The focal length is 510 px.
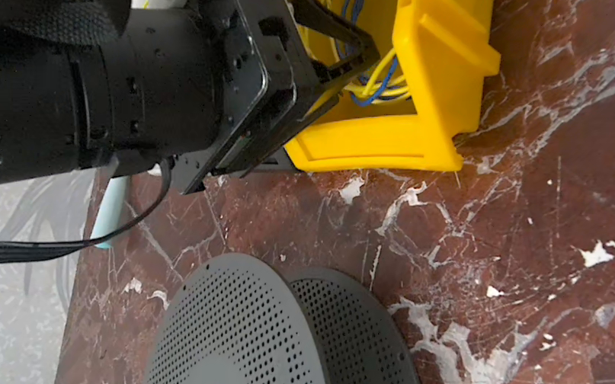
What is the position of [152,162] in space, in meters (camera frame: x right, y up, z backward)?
(-0.062, 0.011, -0.211)

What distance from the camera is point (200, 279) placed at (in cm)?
32.9

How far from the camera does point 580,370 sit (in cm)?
20.6

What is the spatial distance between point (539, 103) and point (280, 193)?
205 millimetres

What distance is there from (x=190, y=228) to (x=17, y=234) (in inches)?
15.93

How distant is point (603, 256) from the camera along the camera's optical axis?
0.680 ft

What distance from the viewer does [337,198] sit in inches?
13.54

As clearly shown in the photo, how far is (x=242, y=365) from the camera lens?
27.5cm

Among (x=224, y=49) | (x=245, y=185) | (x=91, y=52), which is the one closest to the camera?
(x=91, y=52)

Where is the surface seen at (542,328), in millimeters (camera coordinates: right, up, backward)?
(105, -57, -221)

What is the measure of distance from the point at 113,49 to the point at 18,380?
74.0cm

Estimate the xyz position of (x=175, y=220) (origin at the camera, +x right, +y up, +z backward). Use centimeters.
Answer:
(-13.2, -2.8, -53.0)

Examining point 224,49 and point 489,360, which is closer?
point 224,49

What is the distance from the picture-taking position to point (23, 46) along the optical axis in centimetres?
17.2

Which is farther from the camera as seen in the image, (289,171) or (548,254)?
(289,171)

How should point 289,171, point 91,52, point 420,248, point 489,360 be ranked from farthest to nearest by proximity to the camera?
point 289,171 > point 420,248 > point 489,360 > point 91,52

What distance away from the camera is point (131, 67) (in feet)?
0.628

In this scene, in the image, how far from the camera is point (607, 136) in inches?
8.51

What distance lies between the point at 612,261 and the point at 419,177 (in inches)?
4.42

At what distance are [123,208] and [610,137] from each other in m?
0.553

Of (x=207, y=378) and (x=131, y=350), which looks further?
(x=131, y=350)

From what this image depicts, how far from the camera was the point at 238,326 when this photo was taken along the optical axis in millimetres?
285

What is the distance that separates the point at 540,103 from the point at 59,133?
20.7 cm
